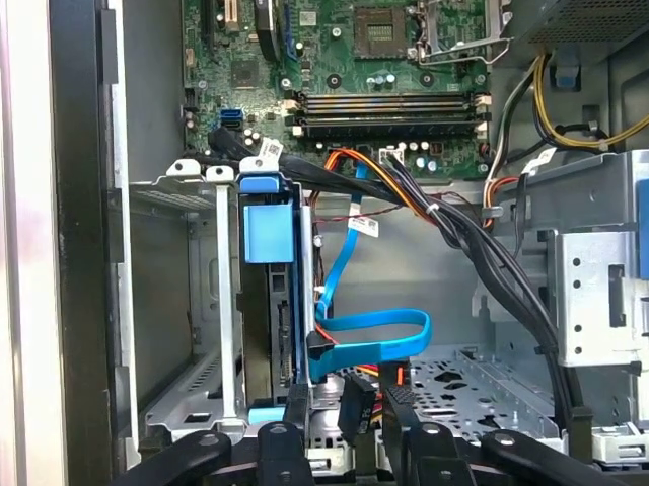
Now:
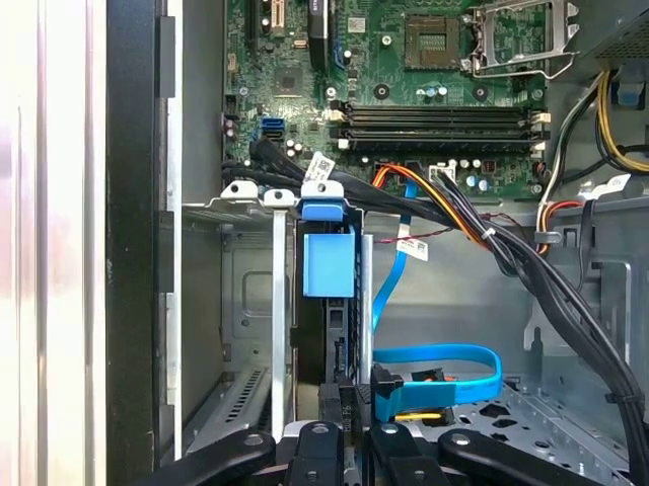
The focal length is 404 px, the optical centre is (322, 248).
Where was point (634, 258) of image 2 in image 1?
[560, 224]
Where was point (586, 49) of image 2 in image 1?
[519, 34]
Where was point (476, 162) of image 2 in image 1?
[424, 144]
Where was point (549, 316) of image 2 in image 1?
[484, 280]
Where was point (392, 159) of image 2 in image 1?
[345, 144]
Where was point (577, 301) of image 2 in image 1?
[512, 266]
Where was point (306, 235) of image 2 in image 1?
[246, 207]
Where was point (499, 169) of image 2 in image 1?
[447, 150]
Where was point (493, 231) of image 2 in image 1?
[436, 206]
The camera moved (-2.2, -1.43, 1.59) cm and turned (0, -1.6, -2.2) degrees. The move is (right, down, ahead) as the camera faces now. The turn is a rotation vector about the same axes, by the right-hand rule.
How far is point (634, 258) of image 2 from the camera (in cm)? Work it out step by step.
In image 1: (560, 224)
Lens distortion: small
Without the rotation = (560, 224) rotated by (0, 1.6, 2.2) degrees = (576, 233)
Parallax in x = 576 − 634 = -58 px
Pixels from centre = 576 − 322 = 254 px
Depth = (focal length × move right − pixels from centre × move ahead) ÷ parallax = (404 × (-2.2) − 254 × 1.59) ÷ (-58) = (-888.8 − 403.86) ÷ (-58) = -1292.66 ÷ (-58) = 22.3 cm
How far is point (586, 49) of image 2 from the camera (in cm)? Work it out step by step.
In image 1: (519, 34)
Lens distortion: small
Without the rotation = (519, 34) rotated by (0, 1.6, 2.2) degrees = (541, 39)
Parallax in x = 541 − 586 = -45 px
Pixels from centre = 541 − 322 = 219 px
Depth = (focal length × move right − pixels from centre × move ahead) ÷ parallax = (404 × (-2.2) − 219 × 1.59) ÷ (-45) = (-888.8 − 348.21) ÷ (-45) = -1237.01 ÷ (-45) = 27.5 cm
